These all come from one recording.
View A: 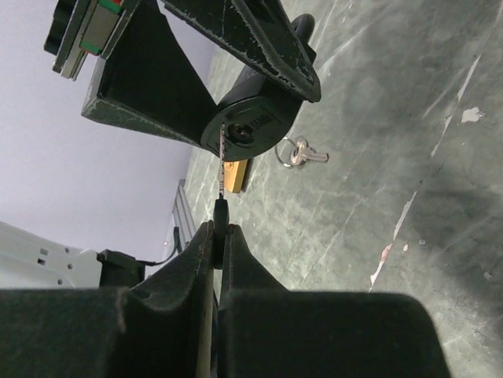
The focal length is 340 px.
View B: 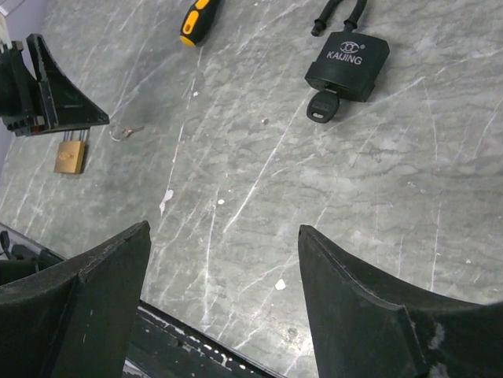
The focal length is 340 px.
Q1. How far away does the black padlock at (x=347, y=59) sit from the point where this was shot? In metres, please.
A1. 0.282

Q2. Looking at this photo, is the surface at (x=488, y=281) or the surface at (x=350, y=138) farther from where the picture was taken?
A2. surface at (x=350, y=138)

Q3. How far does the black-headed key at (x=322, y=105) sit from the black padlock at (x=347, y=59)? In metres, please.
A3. 0.041

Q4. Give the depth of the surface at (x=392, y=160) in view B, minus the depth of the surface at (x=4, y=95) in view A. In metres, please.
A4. -0.257

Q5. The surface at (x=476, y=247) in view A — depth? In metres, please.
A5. 0.126

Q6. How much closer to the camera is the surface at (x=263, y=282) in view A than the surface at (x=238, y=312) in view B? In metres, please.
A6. 0.242

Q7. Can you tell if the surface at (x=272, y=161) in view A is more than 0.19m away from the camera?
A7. Yes

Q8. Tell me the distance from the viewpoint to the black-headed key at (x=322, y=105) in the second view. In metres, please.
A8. 0.295

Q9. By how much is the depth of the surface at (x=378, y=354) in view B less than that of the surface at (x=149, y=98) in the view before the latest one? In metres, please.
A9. 0.097

